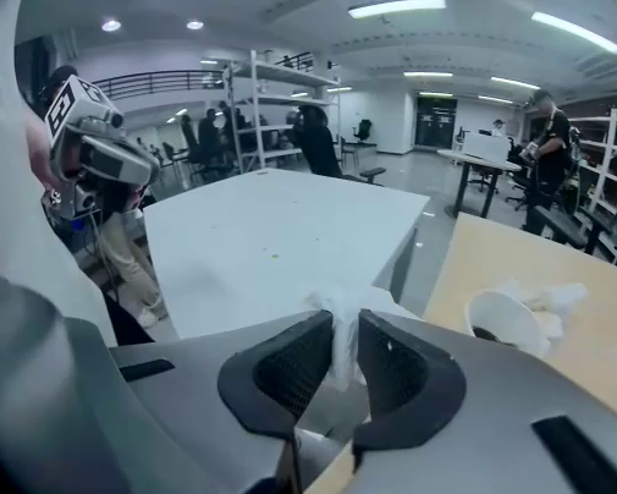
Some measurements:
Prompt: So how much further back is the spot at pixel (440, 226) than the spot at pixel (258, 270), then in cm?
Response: About 139.5cm.

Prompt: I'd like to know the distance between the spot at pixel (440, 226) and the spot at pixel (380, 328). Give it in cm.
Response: About 213.0cm.

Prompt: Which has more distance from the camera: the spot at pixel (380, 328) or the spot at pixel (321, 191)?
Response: The spot at pixel (321, 191).

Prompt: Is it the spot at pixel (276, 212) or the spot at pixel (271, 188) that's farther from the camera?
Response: The spot at pixel (271, 188).

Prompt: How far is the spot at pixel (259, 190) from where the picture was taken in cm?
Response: About 60.5cm.

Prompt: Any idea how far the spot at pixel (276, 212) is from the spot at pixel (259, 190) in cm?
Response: About 21.1cm.

